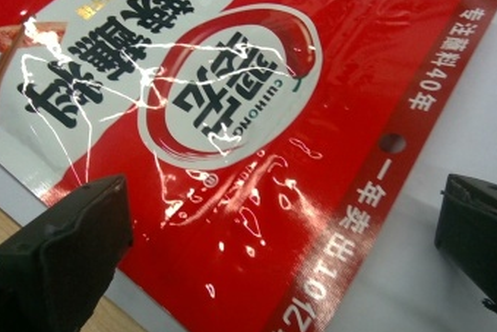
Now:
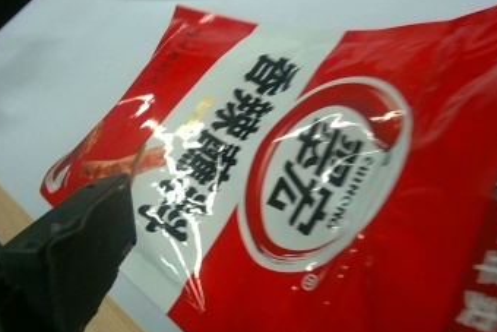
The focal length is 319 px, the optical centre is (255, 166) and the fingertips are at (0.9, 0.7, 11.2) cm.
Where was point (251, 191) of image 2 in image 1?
[157, 88]
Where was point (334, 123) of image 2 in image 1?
[253, 42]
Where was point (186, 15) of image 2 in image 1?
out of view
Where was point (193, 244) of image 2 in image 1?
[83, 133]
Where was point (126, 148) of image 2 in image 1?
[7, 16]
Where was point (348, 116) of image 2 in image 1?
[268, 38]
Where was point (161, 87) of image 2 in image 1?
out of view
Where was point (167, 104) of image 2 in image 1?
out of view
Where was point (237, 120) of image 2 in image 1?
[151, 13]
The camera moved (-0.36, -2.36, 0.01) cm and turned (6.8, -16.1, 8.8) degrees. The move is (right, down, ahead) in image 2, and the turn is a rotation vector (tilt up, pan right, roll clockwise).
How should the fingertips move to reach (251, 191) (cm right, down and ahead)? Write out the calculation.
Match in image 1: (157, 88)
Lens distortion: small
Corrected for the turn = (157, 88) rotated by (-6.8, 16.1, -8.8) degrees = (243, 138)
Shift in y = 138 - 191 = -53 px
Pixels from centre = 138 - 166 = -28 px
Depth = (focal length * move down - pixels from centre * move ahead) / shift = (319 * (-2.36) - (-28) * 0.01) / (-53) = (-752.84 - (-0.28)) / (-53) = -752.56 / (-53) = 14.2 cm
Right of the camera = (x - centre x) * depth / focal length = (251 - 255) * 14.2 / 319 = -0.2 cm
Down from the camera = (y - centre y) * depth / focal length = (191 - 166) * 14.2 / 319 = 1.1 cm
From the fingertips = (right, down, depth) - fingertips = (-0.2, 1.1, 14.2) - (0.9, 0.7, 11.2) = (-1.1, 0.4, 3.0) cm
If I closed now, would that point be between the fingertips? no
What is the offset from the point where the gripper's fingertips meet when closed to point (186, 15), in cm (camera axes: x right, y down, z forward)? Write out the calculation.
Match in image 1: out of view, so can't triangulate
Depth ~ 22.3 cm
Right of the camera = (x - centre x) * depth / focal length = (186 - 255) * 22.3 / 319 = -4.8 cm
Down from the camera = (y - centre y) * depth / focal length = (15 - 166) * 22.3 / 319 = -10.6 cm
From the fingertips = (right, down, depth) - fingertips = (-4.8, -10.6, 22.3) - (0.9, 0.7, 11.2) = (-5.7, -11.3, 11.1) cm
If I closed now, would that point be between the fingertips? no
